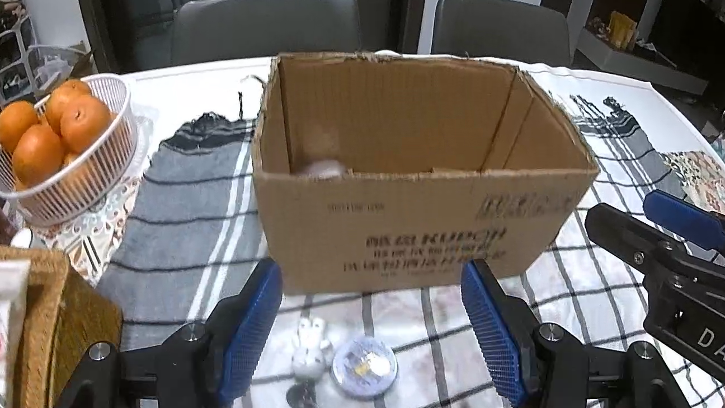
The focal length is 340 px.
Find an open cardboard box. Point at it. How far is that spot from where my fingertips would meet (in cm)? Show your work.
Where the fingertips would meet: at (370, 267), depth ≈ 13.1 cm
Open cardboard box: at (420, 228), depth ≈ 21.7 cm
Forward = object depth - fingertip depth = 21.7 - 13.1 = 8.6 cm
Right of the fingertips ≈ 3.2 cm
Down from the fingertips ≈ -0.2 cm
Total distance = √(forward² + right² + down²) = √(8.6² + 3.2² + (-0.2)²) = 9.2 cm
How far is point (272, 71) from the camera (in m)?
0.252
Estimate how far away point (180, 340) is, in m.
0.071
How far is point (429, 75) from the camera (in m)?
0.297
